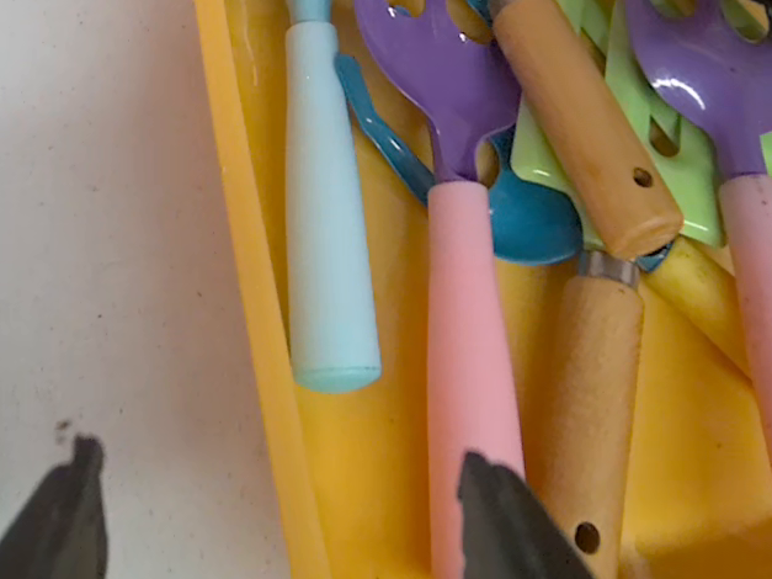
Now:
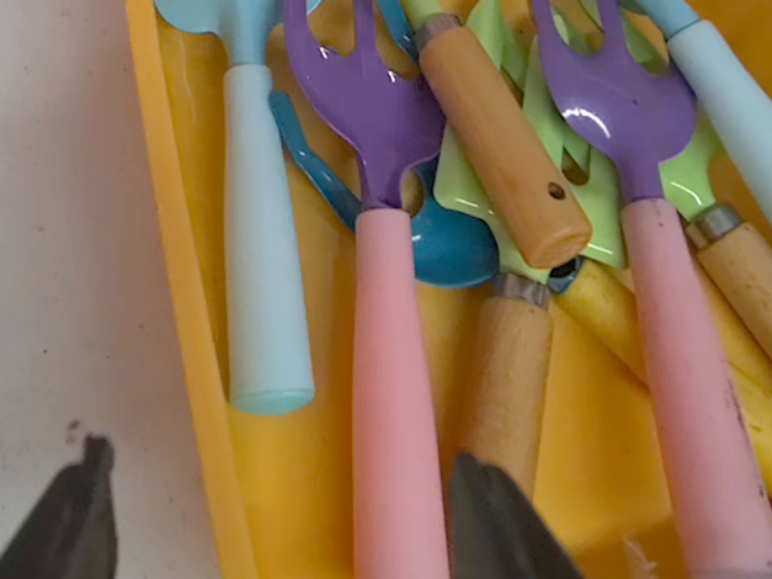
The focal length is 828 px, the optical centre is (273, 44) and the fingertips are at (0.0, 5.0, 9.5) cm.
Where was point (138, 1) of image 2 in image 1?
out of view
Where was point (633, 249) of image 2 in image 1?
[732, 228]
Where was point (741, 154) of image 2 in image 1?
out of view
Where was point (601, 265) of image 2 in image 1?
[696, 243]
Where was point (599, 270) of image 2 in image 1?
[693, 249]
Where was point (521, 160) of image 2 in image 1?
[600, 136]
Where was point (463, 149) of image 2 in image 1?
[538, 120]
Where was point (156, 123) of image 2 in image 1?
[219, 82]
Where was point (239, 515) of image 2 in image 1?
[307, 496]
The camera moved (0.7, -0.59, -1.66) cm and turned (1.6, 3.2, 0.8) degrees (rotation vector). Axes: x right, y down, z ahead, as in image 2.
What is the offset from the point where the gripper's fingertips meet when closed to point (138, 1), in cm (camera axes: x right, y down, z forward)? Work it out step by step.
In image 1: out of view, so can't triangulate
Depth: about 23.5 cm
Right of the camera = (x - centre x) * depth / focal length = (138 - 273) * 23.5 / 828 = -3.8 cm
Down from the camera = (y - centre y) * depth / focal length = (1 - 44) * 23.5 / 828 = -1.2 cm
From the fingertips = (right, down, depth) - fingertips = (-3.8, -1.2, 23.5) - (0.0, 5.0, 9.5) = (-3.8, -6.2, 14.0) cm
If I closed now, would that point be between the fingertips? no
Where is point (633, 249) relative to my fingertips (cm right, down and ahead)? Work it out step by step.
In image 1: (732, 228)
Lens distortion: small
With the camera's turn undone = (732, 228) rotated by (-1.6, -3.2, -0.8) degrees = (679, 241)
Shift in x = 679 - 633 = 46 px
Pixels from centre = 679 - 273 = 406 px
Depth = (focal length * move right - pixels from centre * move ahead) / shift = (828 * 0.7 - 406 * (-1.66)) / 46 = (579.6 - (-673.96)) / 46 = 1253.56 / 46 = 27.3 cm
Right of the camera: about 11.8 cm
Down from the camera: about 6.3 cm
From the fingertips = (right, down, depth) - fingertips = (11.8, 6.3, 27.3) - (0.0, 5.0, 9.5) = (11.8, 1.3, 17.8) cm
If I closed now, would that point be between the fingertips? no
